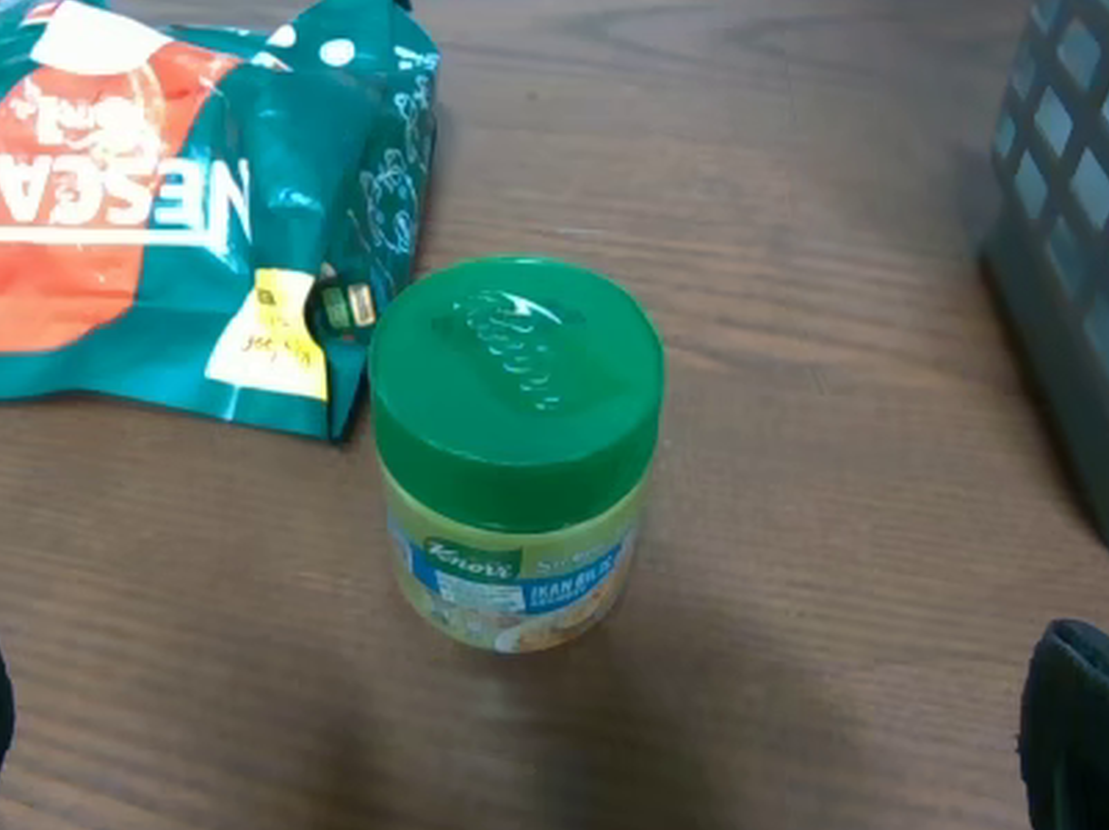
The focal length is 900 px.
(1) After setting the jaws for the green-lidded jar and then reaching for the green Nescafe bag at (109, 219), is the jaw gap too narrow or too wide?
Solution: Too narrow
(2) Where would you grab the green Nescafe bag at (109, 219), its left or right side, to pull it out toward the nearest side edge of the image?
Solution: Left
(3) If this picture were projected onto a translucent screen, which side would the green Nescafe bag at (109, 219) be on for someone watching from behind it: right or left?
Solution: Right
